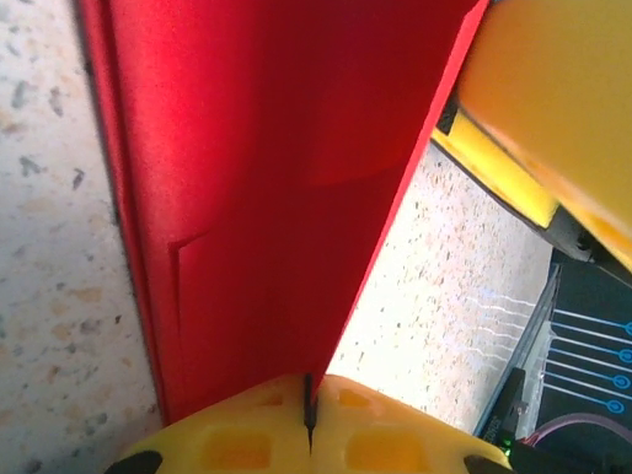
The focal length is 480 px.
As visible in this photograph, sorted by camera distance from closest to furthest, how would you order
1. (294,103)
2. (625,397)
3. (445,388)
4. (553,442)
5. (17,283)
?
(17,283) → (294,103) → (445,388) → (553,442) → (625,397)

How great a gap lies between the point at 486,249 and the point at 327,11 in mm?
202

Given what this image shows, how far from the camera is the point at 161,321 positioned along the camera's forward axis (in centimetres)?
7.1

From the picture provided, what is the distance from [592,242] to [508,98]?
0.281 ft

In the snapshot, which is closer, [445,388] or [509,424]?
[445,388]

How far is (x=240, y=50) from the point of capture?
0.07 metres

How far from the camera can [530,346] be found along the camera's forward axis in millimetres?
473

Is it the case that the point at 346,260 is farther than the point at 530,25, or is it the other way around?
the point at 346,260

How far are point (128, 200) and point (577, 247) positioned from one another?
0.12 meters

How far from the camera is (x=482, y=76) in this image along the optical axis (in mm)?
66

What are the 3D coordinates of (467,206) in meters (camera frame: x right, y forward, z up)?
(0.065, 0.205, 0.013)

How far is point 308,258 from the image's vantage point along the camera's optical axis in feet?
0.28

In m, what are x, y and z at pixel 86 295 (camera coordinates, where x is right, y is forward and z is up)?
(-0.030, 0.062, -0.008)

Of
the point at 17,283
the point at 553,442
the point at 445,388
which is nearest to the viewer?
the point at 17,283

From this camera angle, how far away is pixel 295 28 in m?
0.07

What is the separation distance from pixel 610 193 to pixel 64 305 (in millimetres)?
68

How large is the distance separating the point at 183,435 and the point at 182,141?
41 millimetres

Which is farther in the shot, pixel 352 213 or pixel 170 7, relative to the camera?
pixel 352 213

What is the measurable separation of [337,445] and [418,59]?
56 mm

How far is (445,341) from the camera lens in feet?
0.71

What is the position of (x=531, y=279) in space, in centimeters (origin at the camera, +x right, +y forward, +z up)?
(18.3, 40.8, -3.6)

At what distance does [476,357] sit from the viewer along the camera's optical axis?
0.917 ft

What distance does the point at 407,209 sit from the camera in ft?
0.49
